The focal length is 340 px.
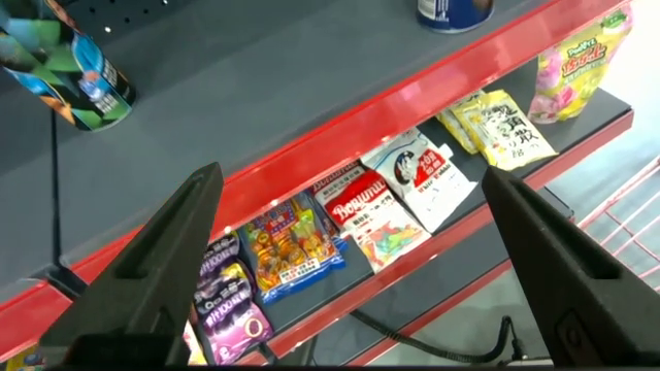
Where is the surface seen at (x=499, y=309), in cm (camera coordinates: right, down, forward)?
(50.7, 34.1, 100.1)

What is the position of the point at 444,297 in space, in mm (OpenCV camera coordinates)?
(325, 288, 948)

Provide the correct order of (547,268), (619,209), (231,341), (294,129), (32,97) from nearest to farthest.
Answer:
(547,268) < (294,129) < (32,97) < (231,341) < (619,209)

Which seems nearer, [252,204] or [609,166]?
[252,204]

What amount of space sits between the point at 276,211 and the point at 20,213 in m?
0.418

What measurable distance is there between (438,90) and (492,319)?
0.933 m

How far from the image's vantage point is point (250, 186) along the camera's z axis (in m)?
0.261

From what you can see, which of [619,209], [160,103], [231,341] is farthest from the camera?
[619,209]

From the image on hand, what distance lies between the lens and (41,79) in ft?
0.891

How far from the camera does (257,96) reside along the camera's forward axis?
0.291 metres

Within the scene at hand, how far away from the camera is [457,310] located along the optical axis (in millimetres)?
1015

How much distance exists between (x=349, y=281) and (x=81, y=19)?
53.5 centimetres

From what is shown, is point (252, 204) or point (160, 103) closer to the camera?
point (252, 204)

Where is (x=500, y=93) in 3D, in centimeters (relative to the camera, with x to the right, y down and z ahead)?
(37.4, -22.5, 72.8)

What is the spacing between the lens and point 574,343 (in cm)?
8.3

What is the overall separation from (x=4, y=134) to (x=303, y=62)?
33.4cm

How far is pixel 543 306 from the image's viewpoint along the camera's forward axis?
95 mm

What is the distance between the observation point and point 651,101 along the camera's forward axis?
3.787 feet

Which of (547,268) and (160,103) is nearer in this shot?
(547,268)

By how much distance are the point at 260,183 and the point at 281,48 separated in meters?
0.145

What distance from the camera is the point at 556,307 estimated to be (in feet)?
0.293

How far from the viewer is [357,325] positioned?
0.941m

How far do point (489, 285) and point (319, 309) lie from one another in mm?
677
